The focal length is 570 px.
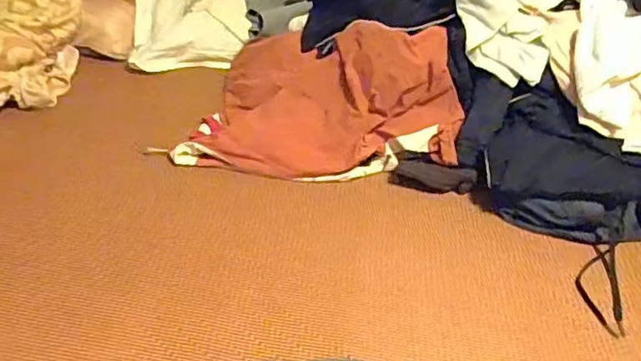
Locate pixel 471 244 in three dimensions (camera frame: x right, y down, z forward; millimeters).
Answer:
(230, 97, 876)

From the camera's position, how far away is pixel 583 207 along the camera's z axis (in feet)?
2.89

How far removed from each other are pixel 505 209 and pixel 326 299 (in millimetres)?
346

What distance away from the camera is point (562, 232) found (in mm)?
889

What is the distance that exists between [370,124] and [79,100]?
22.63 inches

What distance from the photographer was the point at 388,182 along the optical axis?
970 mm

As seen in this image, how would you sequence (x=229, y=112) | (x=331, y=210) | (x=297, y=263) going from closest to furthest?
(x=297, y=263), (x=331, y=210), (x=229, y=112)

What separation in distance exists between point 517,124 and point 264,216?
433mm

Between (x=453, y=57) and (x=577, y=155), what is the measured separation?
0.25 m

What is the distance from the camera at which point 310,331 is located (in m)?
0.73

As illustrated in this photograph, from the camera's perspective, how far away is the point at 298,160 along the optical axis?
0.94 metres

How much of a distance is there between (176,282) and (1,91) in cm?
51.4

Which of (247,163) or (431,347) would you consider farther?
(247,163)

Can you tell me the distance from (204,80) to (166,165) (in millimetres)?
309

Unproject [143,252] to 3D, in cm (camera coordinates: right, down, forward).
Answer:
(-24.6, 10.1, 80.0)

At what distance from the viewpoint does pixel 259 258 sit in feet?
2.66

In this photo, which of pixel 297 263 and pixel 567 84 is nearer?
pixel 297 263

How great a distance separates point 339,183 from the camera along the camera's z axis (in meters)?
0.96

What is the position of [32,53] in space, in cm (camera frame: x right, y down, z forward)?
(-55.0, -24.3, 109.5)

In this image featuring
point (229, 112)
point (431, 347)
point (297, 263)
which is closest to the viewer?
point (431, 347)

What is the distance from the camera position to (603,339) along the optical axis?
0.75 metres

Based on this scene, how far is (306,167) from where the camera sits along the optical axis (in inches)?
36.63

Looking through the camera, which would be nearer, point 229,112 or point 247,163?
point 247,163
